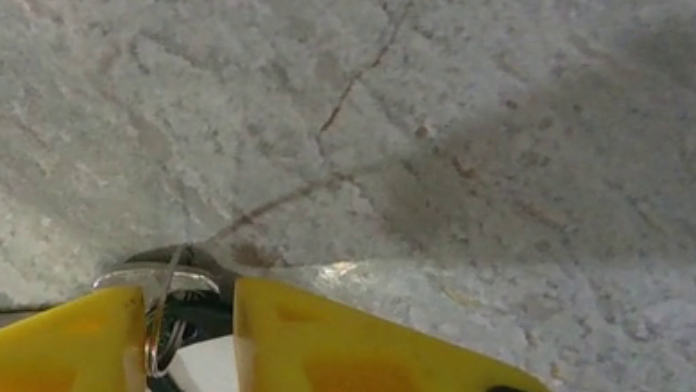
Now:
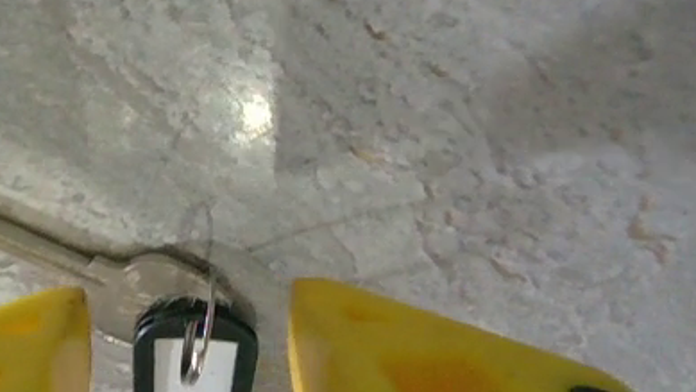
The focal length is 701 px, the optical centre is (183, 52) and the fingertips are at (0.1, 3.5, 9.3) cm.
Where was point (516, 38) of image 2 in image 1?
[613, 178]
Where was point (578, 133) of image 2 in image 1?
[693, 281]
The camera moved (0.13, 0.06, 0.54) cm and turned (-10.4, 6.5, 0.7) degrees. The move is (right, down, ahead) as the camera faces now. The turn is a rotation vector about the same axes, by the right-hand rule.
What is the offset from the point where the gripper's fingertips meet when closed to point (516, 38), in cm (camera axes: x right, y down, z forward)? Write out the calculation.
Same point in image 1: (613, 178)
Lens distortion: small, but the point shifts too little to triangulate reliably
Depth ≈ 8.9 cm
Right of the camera = (x − centre x) × depth / focal length = (516 − 183) × 8.9 / 701 = 4.2 cm
Down from the camera = (y − centre y) × depth / focal length = (38 − 52) × 8.9 / 701 = -0.2 cm
Offset = (right, down, depth) − fingertips = (4.2, -0.2, 8.9) − (0.1, 3.5, 9.3) = (4.1, -3.7, -0.4) cm
Between the fingers? no
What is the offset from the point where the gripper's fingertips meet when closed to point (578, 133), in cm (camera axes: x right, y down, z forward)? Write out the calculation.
Same point in image 1: (693, 281)
Lens distortion: small, but the point shifts too little to triangulate reliably
Depth ≈ 9.7 cm
Right of the camera = (x − centre x) × depth / focal length = (578 − 183) × 9.7 / 701 = 5.5 cm
Down from the camera = (y − centre y) × depth / focal length = (133 − 52) × 9.7 / 701 = 1.1 cm
Offset = (right, down, depth) − fingertips = (5.5, 1.1, 9.7) − (0.1, 3.5, 9.3) = (5.4, -2.4, 0.4) cm
Between the fingers? no
